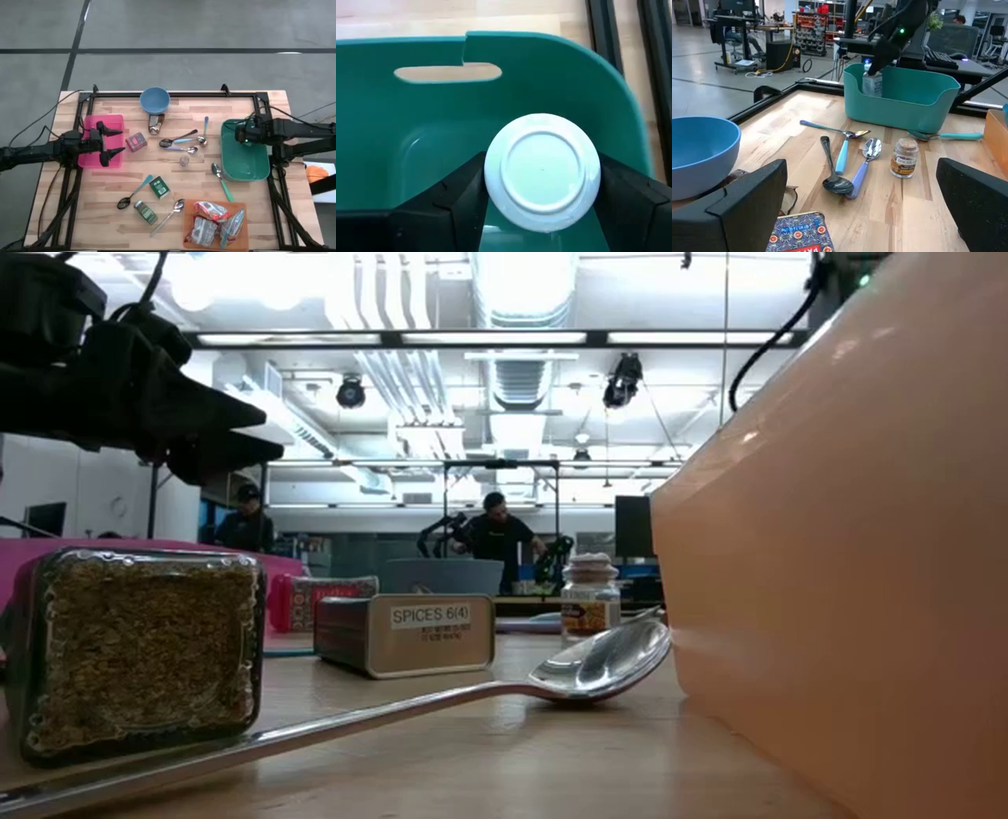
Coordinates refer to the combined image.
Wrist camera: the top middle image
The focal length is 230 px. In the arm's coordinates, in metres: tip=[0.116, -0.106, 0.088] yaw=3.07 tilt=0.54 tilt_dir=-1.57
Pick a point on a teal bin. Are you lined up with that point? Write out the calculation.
Teal bin: pixel (382, 133)
Spot straight below the gripper: (542, 163)
Gap right in the picture ≈ -0.123 m
Gap up in the picture ≈ 0.024 m
Picture right, in the arm's axes = (cos(yaw), sin(yaw)) = (cos(3.07), sin(3.07)) = (-0.997, 0.072)
Picture up, in the arm's axes = (-sin(yaw), cos(yaw)) = (-0.072, -0.997)
Move = gap right * picture right + gap up * picture up = -0.123 * (-0.997, 0.072) + 0.024 * (-0.072, -0.997) = (0.121, -0.033) m
New position = tip + move = (0.116, -0.106) + (0.121, -0.033) = (0.237, -0.139) m
Distance to move = sqrt(0.121^2 + (-0.033)^2) = 0.125 m
Lined up (within 0.02 m)? 0.125 >= 0.02, so no
